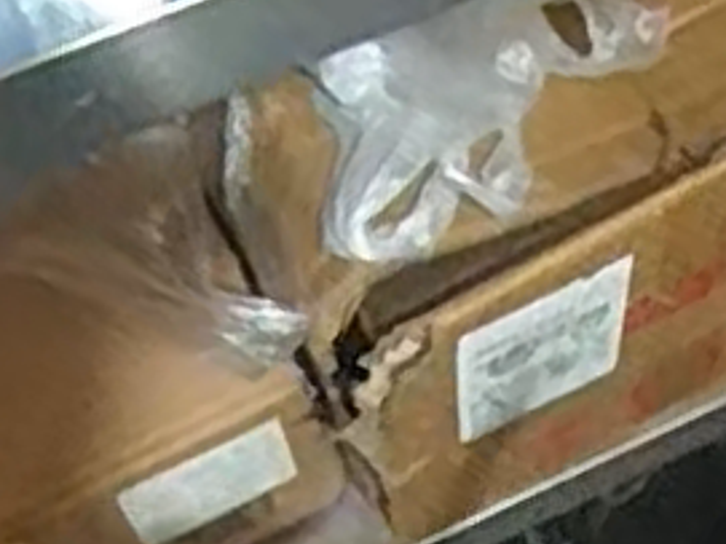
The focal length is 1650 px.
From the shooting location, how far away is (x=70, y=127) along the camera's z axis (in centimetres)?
47.5

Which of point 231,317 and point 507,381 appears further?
point 507,381

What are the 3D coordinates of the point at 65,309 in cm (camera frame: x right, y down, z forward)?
(-11.6, 1.5, 67.4)

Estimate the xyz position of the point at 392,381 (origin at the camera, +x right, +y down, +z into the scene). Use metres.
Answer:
(0.011, 0.041, 0.622)

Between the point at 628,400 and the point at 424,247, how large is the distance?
7.49 inches

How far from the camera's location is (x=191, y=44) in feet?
1.52

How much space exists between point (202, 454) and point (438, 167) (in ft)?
0.57

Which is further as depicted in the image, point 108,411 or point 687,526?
point 687,526

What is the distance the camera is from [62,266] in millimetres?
650

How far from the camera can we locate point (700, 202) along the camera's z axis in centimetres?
64.5

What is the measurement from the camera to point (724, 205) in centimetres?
65.8

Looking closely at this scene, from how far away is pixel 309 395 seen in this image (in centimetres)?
73.3

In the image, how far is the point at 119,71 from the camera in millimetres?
460

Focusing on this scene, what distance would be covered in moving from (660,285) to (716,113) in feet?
0.25

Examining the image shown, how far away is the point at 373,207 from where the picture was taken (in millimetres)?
627

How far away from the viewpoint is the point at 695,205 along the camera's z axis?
643 mm

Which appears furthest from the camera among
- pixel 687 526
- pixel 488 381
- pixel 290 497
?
pixel 687 526

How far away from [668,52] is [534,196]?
0.315ft

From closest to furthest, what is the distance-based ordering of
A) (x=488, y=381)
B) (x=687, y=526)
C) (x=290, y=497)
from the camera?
(x=488, y=381), (x=290, y=497), (x=687, y=526)

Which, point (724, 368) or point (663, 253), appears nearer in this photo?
point (663, 253)

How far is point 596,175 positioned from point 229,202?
5.88 inches

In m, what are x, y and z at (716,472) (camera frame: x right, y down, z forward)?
(0.219, 0.125, 1.012)

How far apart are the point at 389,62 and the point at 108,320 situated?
0.15 metres
